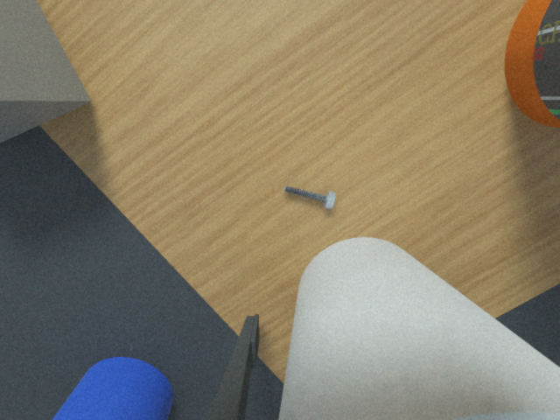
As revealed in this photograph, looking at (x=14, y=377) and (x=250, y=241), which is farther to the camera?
(x=14, y=377)

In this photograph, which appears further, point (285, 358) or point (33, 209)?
point (285, 358)

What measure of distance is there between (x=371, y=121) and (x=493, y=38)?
52mm

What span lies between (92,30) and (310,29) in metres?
0.081

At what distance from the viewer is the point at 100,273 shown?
0.154 m

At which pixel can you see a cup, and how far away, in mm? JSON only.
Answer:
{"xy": [404, 346], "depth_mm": 68}

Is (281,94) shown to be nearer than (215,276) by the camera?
Yes

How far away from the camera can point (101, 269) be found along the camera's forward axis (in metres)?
0.153

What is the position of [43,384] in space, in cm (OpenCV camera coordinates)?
(-12.8, 9.4, 17.5)

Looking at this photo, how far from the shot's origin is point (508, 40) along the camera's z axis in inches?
4.71

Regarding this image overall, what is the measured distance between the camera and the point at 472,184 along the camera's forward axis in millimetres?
138

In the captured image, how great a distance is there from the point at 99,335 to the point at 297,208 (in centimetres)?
12.1

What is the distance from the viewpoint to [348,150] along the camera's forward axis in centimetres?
13.3

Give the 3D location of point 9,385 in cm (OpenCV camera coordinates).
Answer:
(-14.7, 9.5, 17.6)

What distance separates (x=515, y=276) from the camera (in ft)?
0.497

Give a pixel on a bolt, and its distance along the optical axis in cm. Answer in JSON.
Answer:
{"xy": [313, 195], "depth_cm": 13.5}

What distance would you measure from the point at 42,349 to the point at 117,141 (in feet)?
0.396

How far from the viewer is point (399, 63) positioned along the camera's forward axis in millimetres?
123

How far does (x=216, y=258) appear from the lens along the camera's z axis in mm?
149
